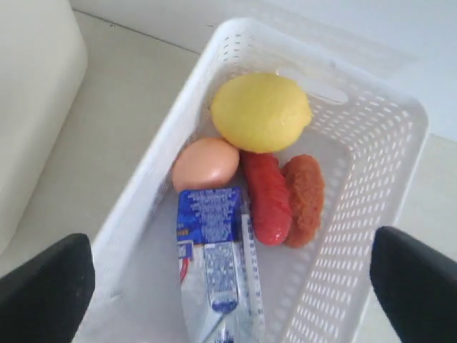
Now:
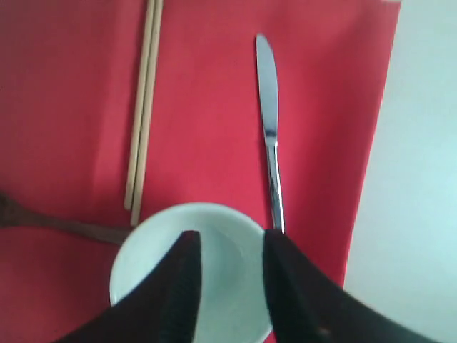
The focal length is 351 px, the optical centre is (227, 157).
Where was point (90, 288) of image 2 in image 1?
out of view
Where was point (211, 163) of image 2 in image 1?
out of view
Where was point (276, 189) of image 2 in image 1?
out of view
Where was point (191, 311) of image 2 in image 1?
on the gripper
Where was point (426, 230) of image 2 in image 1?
out of view
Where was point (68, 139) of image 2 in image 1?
out of view
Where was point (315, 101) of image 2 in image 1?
out of view
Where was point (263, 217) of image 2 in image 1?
out of view
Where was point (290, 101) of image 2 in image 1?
out of view
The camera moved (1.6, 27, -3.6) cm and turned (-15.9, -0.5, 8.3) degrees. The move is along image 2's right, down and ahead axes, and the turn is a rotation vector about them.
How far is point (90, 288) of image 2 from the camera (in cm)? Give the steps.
Match in image 1: out of view, so can't triangulate
Estimated depth ≈ 30.9 cm
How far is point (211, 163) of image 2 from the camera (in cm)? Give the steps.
Match in image 1: out of view, so can't triangulate
Estimated depth ≈ 31.6 cm
